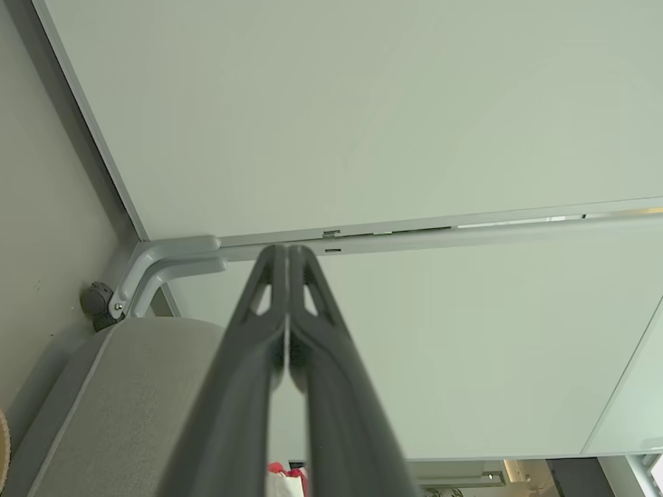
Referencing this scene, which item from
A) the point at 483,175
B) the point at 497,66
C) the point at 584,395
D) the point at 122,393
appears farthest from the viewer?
the point at 584,395

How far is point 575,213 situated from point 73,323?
39.47 inches

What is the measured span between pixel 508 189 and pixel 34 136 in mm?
879

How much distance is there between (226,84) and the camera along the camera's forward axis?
28.86 inches

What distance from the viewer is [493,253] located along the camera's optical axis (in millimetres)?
1008

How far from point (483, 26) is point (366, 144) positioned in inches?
10.13

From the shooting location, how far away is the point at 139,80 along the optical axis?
716 mm

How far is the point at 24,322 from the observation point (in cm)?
64.8

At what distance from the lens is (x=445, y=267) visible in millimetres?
1030

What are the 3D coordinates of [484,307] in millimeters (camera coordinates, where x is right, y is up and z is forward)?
(364, -139, 1119)

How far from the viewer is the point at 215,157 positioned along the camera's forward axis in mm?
822

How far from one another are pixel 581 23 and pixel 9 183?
0.92 m

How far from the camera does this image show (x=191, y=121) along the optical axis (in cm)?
77.0

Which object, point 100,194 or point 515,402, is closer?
point 100,194

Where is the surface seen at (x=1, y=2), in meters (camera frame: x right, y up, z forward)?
(-0.531, 0.401, 0.630)

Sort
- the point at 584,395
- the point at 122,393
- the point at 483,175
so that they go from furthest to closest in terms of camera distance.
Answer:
the point at 584,395, the point at 483,175, the point at 122,393

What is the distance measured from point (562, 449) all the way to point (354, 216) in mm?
1173

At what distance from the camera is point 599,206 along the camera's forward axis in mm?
938

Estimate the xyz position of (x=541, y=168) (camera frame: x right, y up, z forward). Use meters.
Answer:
(0.390, 0.151, 0.873)

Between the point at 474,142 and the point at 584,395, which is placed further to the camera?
the point at 584,395

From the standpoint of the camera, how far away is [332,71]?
73.1cm

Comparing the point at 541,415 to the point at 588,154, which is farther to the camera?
the point at 541,415

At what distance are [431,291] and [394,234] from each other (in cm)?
20.0
